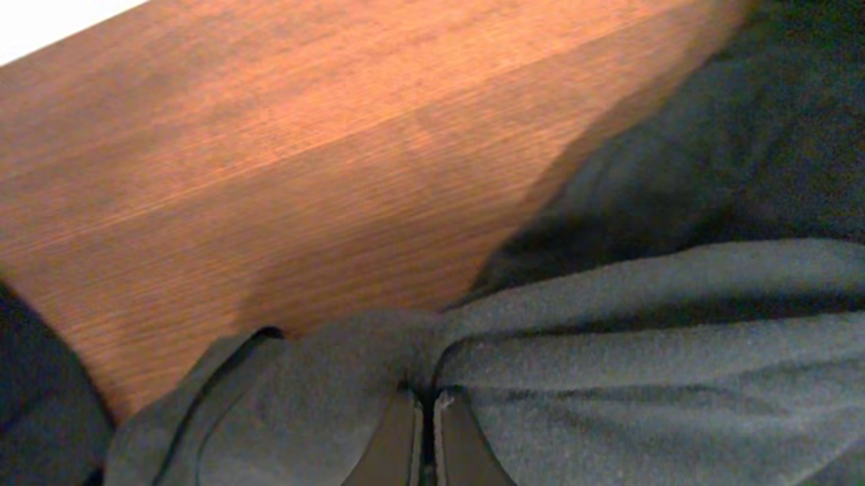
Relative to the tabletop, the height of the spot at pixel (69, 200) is 0.0 cm.
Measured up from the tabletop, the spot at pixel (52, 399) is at 1.6 cm.
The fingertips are 13.0 cm off the tabletop.
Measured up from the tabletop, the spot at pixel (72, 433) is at 1.7 cm.
